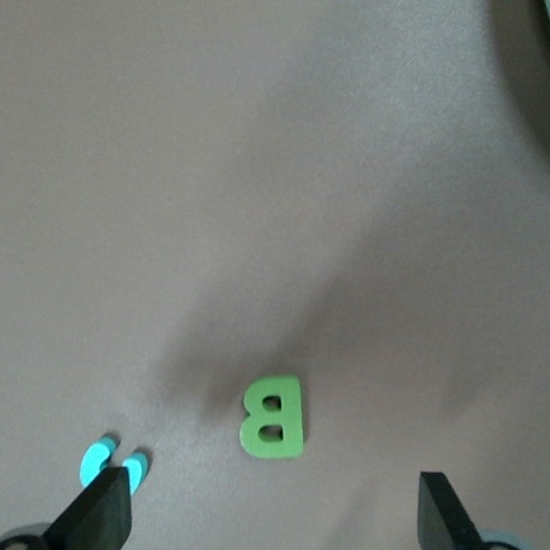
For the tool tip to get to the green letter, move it 0.003 m left, 0.009 m up and 0.035 m forward.
